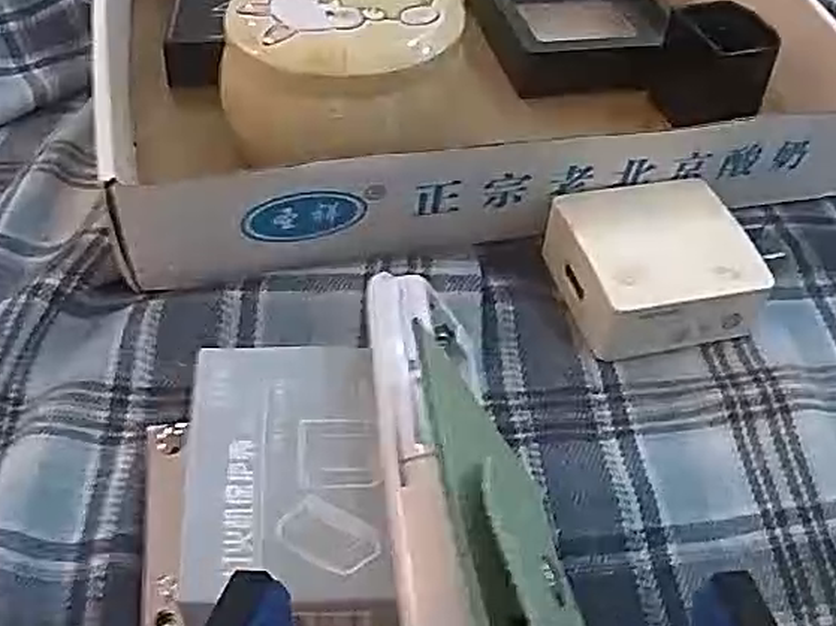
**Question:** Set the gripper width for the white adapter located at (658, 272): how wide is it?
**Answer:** 2.2 in

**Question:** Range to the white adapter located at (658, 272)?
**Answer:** 9.0 in

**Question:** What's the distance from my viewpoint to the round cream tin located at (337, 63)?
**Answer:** 9.0 in

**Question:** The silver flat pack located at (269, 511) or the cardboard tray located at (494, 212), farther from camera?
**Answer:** the cardboard tray

